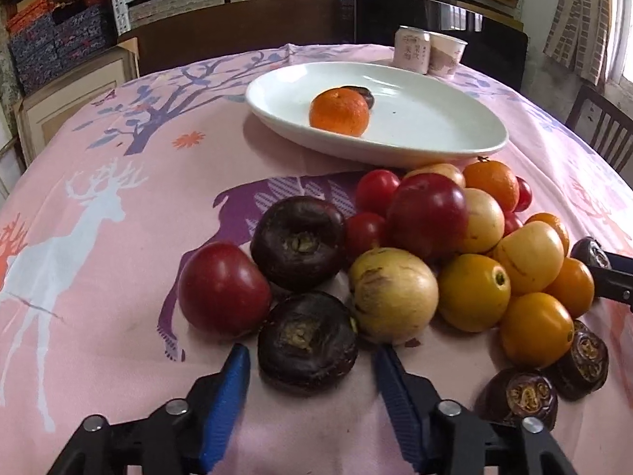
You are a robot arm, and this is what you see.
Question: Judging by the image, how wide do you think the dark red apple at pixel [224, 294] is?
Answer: approx. 0.04 m

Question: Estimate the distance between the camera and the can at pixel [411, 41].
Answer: approx. 0.36 m

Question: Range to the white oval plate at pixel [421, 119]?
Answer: approx. 0.26 m

